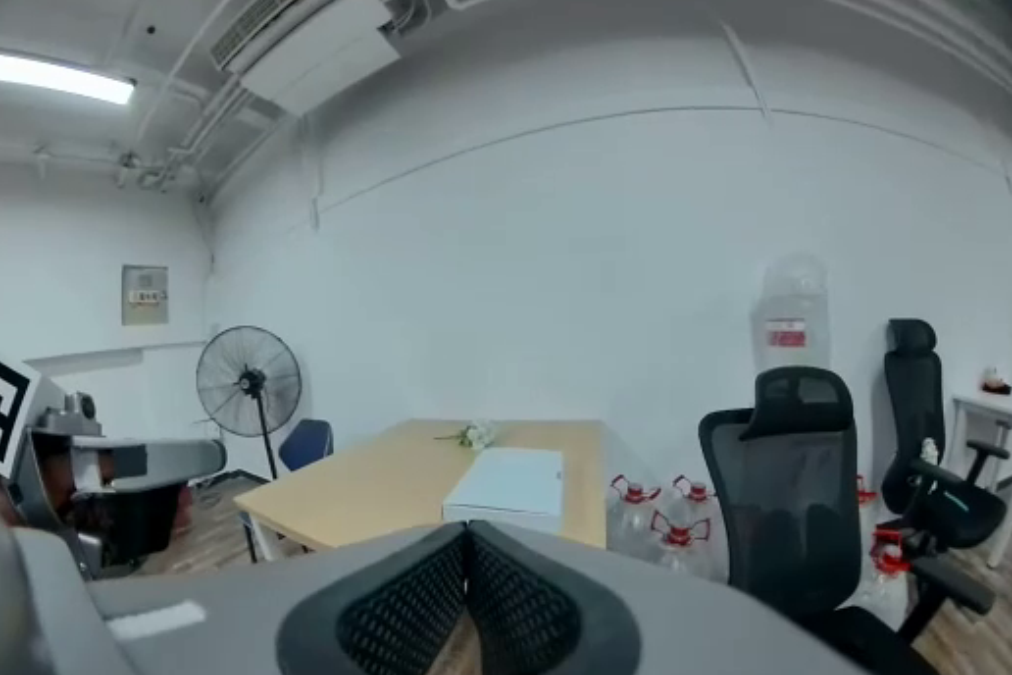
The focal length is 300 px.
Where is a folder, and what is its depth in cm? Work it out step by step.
Position in the image: (508, 481)
Edge pixels: (459, 480), (563, 492)
Apparent span = √((563 - 459)² + (492 - 480)²) = 105 px
Real span ≈ 23.3 cm
Distance = focal length · real span / apparent span = 300 · 23.3 / 105 = 66.6 cm
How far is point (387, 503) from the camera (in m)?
0.706
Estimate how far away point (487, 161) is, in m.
1.260
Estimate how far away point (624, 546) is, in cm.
92.6
